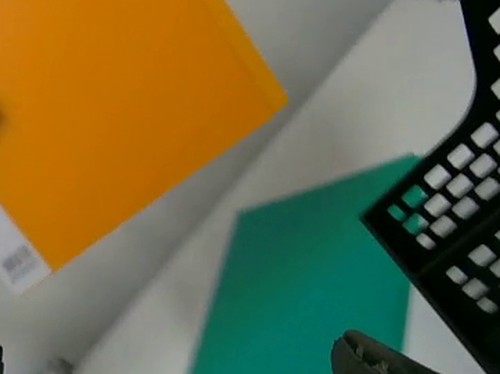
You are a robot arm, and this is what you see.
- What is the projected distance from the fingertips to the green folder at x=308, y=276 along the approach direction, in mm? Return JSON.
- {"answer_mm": 258}
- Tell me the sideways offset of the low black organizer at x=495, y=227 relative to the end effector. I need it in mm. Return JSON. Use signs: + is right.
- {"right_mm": 232}
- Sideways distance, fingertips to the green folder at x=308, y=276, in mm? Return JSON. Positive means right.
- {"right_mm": 137}
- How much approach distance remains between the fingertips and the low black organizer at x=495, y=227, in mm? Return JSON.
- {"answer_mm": 188}
